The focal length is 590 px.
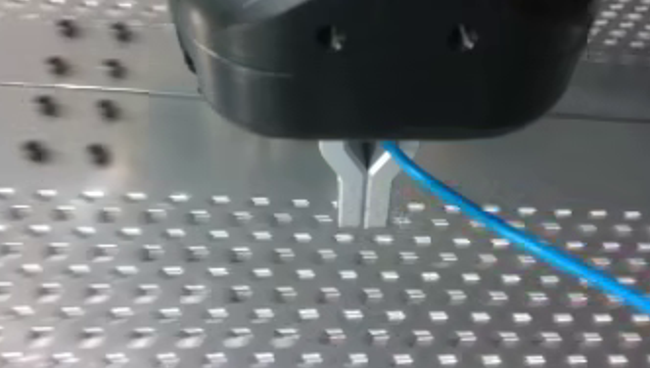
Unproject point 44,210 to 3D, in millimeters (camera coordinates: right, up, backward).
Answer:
(-131, -12, -277)

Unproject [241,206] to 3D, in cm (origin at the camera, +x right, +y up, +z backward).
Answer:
(-4.1, -1.1, -29.3)

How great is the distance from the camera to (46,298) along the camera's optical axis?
25.3cm

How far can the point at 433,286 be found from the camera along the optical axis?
28.2 cm

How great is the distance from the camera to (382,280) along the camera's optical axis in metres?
0.28

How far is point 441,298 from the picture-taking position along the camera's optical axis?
0.915 ft

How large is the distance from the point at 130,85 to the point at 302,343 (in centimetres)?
17.3

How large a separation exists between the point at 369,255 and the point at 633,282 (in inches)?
5.25

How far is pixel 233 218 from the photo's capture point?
28.9cm

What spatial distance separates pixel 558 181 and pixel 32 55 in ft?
0.98

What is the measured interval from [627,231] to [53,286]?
0.931 ft

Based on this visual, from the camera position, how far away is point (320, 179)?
0.31 meters

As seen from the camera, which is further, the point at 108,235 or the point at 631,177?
the point at 631,177

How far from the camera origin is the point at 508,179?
0.33 m

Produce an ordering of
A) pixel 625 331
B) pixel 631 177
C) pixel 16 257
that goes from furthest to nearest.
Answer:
pixel 631 177 > pixel 625 331 > pixel 16 257

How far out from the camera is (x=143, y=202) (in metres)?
0.29

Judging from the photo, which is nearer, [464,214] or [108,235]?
[108,235]

